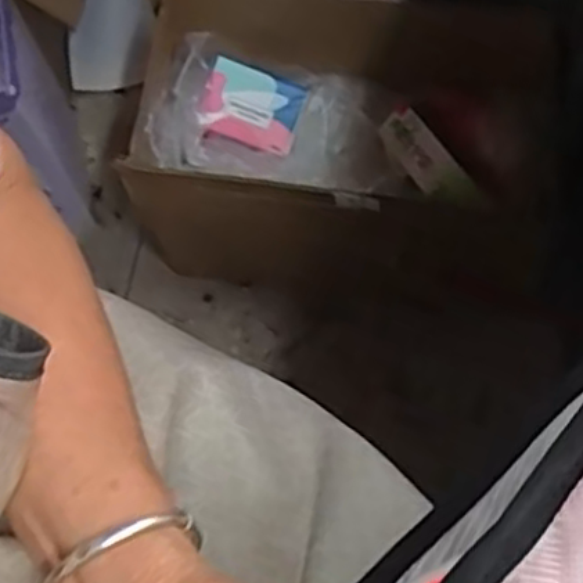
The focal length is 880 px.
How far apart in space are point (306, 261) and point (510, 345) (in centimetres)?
26.4

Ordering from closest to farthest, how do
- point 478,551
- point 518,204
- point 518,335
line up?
1. point 478,551
2. point 518,204
3. point 518,335

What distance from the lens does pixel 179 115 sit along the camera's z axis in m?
1.017

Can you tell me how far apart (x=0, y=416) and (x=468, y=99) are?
0.865m

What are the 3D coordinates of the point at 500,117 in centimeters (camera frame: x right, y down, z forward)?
(24.8, -20.6, 102.7)

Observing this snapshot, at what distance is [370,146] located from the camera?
3.524ft

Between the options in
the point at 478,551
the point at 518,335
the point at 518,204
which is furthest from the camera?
the point at 518,335

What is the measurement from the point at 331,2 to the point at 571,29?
25.6cm

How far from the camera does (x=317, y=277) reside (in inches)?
42.66

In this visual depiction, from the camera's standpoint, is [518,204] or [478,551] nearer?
[478,551]

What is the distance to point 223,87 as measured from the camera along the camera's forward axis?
1037 millimetres

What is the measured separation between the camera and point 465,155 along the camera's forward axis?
1.019 metres

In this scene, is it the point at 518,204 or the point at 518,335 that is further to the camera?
the point at 518,335

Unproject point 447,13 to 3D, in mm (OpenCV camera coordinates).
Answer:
(168, -297, 934)

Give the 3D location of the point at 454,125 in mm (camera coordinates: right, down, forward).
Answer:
(197, -199, 1047)

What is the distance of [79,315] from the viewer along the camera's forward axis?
33.3 cm

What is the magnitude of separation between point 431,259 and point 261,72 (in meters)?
0.308

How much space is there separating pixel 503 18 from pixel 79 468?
781 mm

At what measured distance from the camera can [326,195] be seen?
34.53 inches

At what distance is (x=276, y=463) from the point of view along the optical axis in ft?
1.380

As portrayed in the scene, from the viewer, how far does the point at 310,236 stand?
3.288 ft

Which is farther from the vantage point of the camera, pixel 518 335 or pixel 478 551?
pixel 518 335

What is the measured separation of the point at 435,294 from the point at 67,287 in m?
0.713
